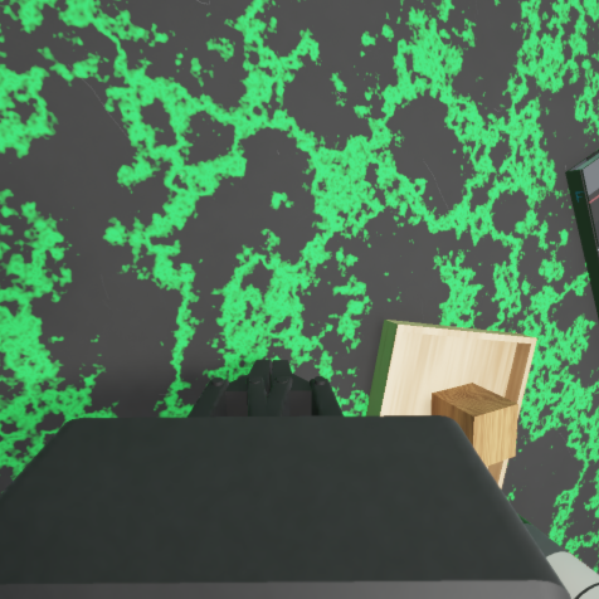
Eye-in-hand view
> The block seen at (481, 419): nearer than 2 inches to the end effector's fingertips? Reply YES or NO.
NO
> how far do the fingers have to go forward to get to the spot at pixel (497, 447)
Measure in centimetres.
Roughly 1.8 centimetres.
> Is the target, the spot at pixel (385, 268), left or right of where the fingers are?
right
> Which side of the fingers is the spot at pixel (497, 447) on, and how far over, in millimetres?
It's 124 millimetres to the right.
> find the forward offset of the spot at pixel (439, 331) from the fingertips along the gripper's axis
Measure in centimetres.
Approx. 3.9 centimetres.
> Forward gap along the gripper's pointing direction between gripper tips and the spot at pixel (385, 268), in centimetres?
I'd say 4.5 centimetres.
